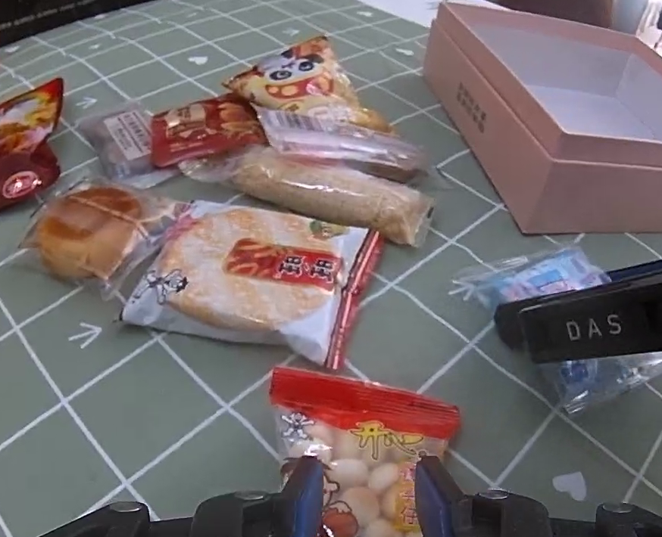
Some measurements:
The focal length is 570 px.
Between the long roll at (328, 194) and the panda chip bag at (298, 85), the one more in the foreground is the long roll.
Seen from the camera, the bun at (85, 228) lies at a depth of 0.252 m.
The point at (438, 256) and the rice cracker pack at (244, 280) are 0.105 m apart.
